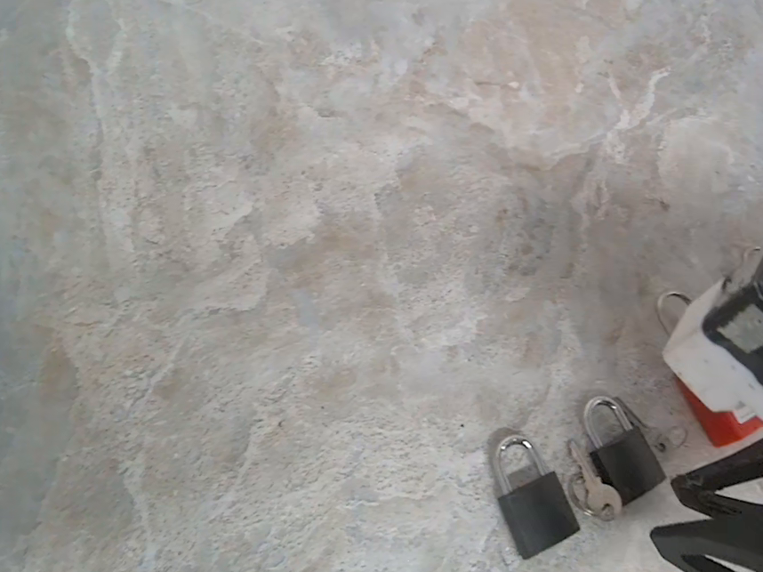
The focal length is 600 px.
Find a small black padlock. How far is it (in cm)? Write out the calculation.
Position in the image: (534, 503)
Endpoints: (499, 504), (559, 478)
Size in the image = sqrt((559 - 499)^2 + (504 - 478)^2) = 65 px
Real size ≈ 3.3 cm
Distance from the camera = focal length * real size / size in the image = 600 * 3.3 / 65 = 30.5 cm
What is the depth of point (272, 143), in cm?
34.2
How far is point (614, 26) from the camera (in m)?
0.482
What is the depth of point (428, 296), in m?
0.328
